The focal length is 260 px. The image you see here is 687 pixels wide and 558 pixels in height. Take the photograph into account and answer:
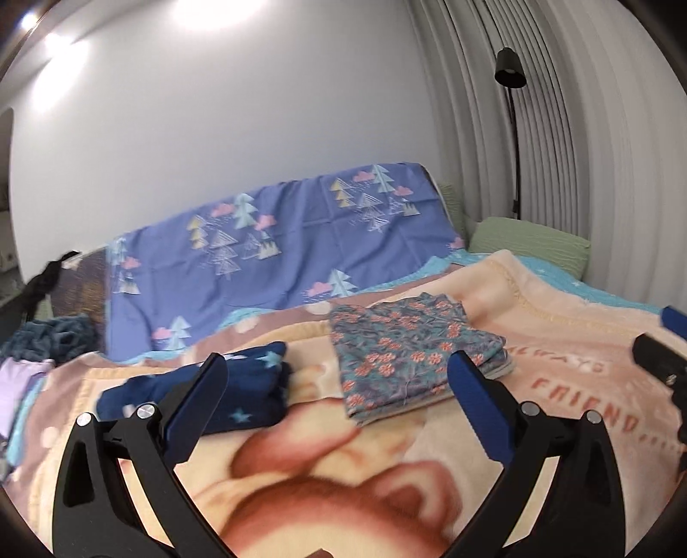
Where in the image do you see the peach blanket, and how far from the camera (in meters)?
(558, 344), 0.337 meters

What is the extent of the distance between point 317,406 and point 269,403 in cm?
7.1

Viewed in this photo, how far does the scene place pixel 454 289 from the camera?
1.878 ft

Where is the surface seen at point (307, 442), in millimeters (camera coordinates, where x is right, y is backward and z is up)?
(-42, -272, -196)

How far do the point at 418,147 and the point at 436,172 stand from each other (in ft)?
0.611

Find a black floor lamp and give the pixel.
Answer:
(511, 77)

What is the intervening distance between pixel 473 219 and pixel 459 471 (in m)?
1.361

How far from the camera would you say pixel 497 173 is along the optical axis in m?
1.051

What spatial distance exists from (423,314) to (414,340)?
0.083 m

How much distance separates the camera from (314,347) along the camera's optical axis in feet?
1.708

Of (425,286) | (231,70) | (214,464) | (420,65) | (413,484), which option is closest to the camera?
(413,484)

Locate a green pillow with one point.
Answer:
(528,245)

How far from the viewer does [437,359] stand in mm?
318

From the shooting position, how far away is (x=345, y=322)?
0.470 m

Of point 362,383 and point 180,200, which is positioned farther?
point 180,200

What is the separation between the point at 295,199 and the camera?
0.999 m

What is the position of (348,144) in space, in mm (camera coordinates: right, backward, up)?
(29, -1188, 671)

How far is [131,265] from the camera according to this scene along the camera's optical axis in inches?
32.47

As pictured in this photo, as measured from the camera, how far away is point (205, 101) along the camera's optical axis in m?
0.920

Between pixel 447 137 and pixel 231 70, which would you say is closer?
pixel 231 70
